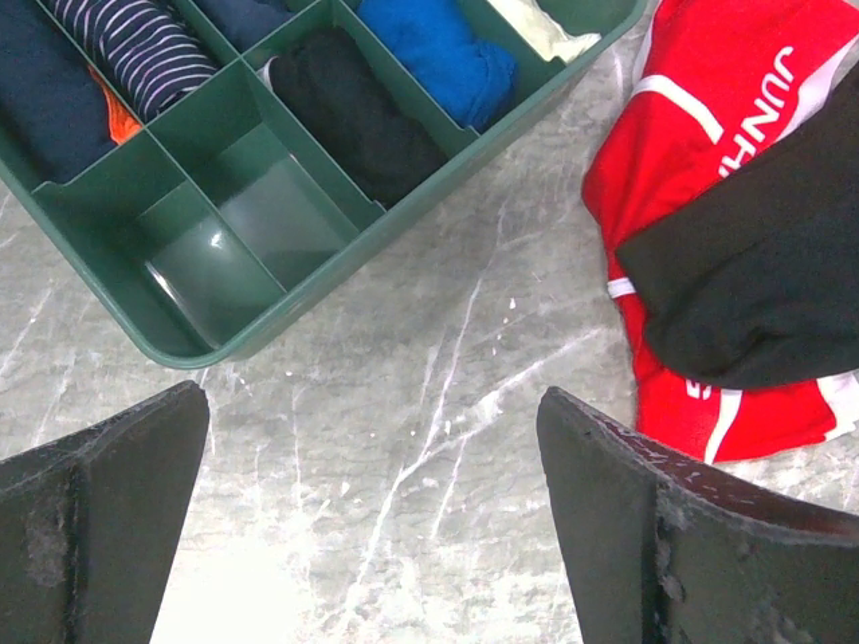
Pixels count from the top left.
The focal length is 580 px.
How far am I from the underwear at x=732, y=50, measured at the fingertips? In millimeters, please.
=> 331
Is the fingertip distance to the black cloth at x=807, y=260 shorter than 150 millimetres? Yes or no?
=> no
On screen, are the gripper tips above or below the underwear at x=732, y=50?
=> below
